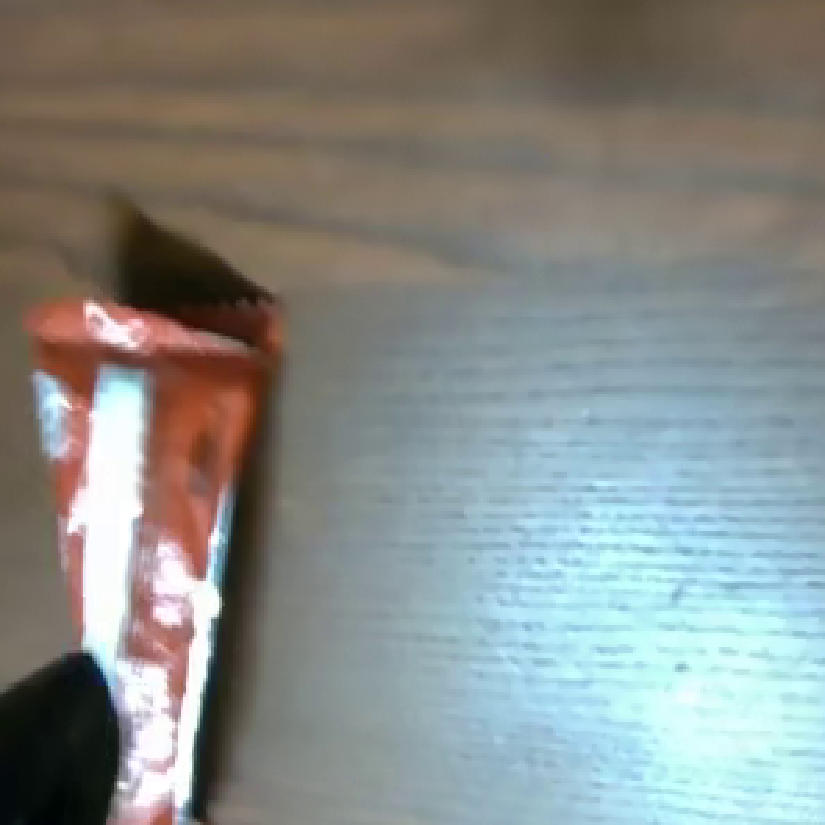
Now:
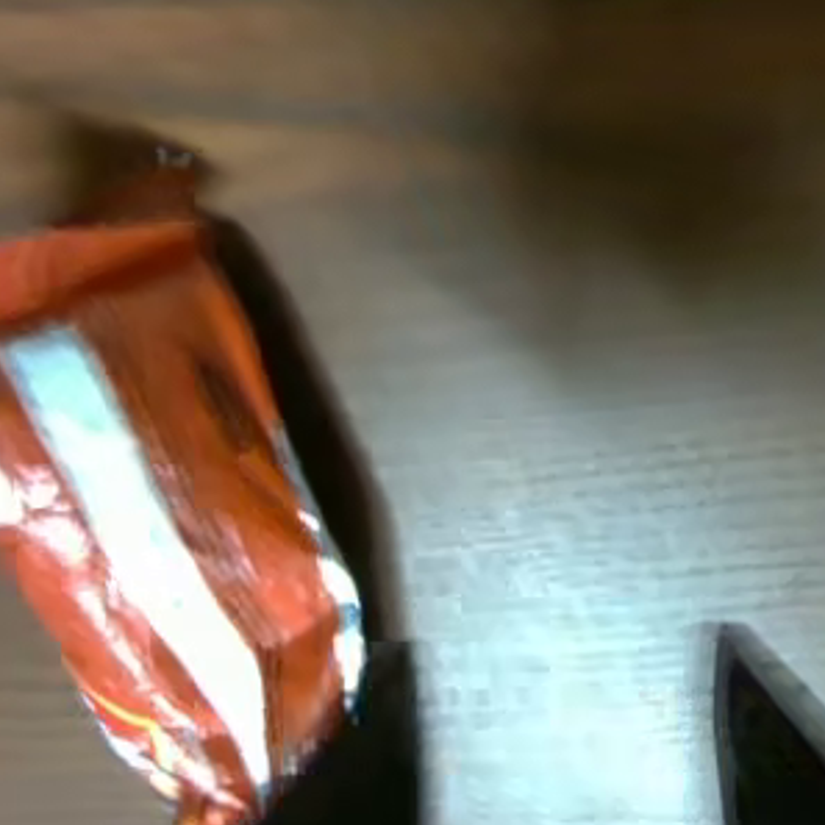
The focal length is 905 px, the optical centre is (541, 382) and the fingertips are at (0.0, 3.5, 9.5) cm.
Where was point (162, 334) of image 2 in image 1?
[194, 407]
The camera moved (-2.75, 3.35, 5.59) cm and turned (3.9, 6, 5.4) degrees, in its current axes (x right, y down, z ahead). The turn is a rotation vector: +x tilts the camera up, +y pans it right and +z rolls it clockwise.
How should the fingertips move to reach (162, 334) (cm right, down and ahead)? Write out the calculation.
Match in image 1: (194, 407)
Lens distortion: small
Corrected for the turn = (194, 407) rotated by (-3.9, -6, -5.4) degrees = (85, 510)
Disparity in y = 510 − 334 = 176 px
Pixels from centre = 510 − 382 = 128 px
Depth = (focal length × move down − pixels from centre × move ahead) / disparity = (905 × 3.35 − 128 × 5.59) / 176 = (3031.75 − 715.52) / 176 = 2316.23 / 176 = 13.2 cm
Right of the camera = (x − centre x) × depth / focal length = (162 − 541) × 13.2 / 905 = -5.5 cm
Down from the camera = (y − centre y) × depth / focal length = (334 − 382) × 13.2 / 905 = -0.7 cm
Offset = (right, down, depth) − fingertips = (-5.5, -0.7, 13.2) − (0.0, 3.5, 9.5) = (-5.5, -4.2, 3.7) cm
Between the fingers? no
